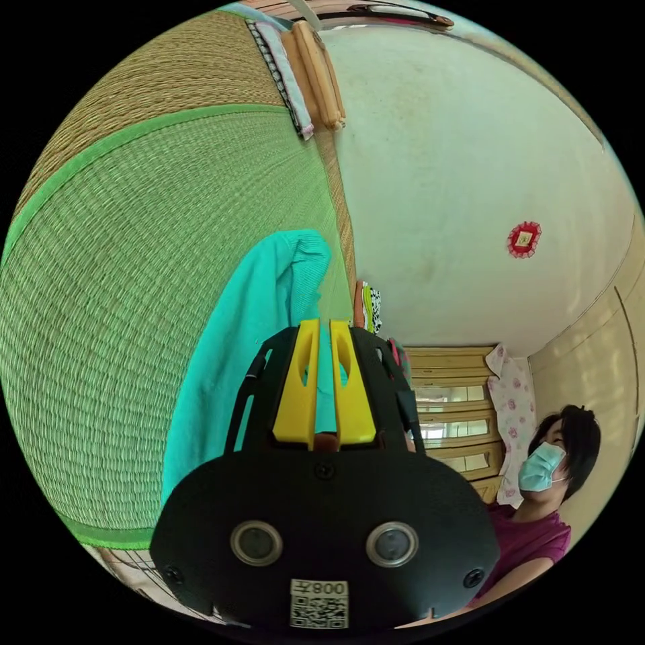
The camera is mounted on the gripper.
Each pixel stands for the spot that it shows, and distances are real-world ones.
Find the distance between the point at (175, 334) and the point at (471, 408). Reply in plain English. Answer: The point at (175, 334) and the point at (471, 408) are 99.0 in apart.
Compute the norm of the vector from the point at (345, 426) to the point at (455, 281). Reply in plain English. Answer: The direct distance between the point at (345, 426) and the point at (455, 281) works out to 60.0 in.
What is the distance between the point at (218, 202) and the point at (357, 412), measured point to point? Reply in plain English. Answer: Going straight from the point at (218, 202) to the point at (357, 412) covers 8.3 in.
